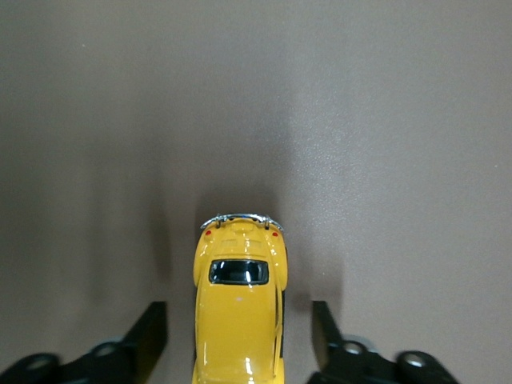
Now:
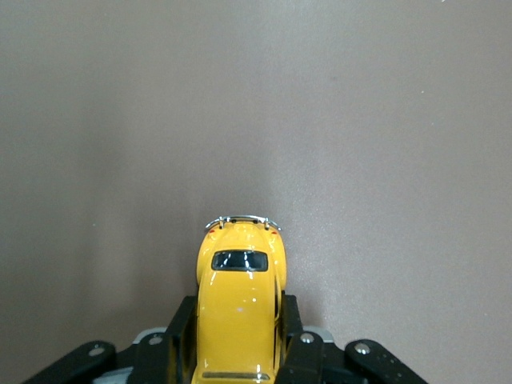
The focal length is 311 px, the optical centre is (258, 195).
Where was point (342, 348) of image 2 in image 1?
on the gripper
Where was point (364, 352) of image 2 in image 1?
on the gripper
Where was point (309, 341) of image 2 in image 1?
on the gripper
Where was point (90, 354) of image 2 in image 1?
on the gripper
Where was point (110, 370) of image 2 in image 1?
on the gripper
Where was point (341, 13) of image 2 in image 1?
out of view
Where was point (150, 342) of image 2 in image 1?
on the gripper
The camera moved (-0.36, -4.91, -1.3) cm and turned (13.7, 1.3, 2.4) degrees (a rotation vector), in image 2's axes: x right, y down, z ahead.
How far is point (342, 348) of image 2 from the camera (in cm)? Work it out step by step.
In image 1: it moves with the camera, so can't triangulate
Depth by eye ≈ 16.3 cm
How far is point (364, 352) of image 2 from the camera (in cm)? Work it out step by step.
In image 1: it moves with the camera, so can't triangulate
Depth by eye ≈ 10.4 cm
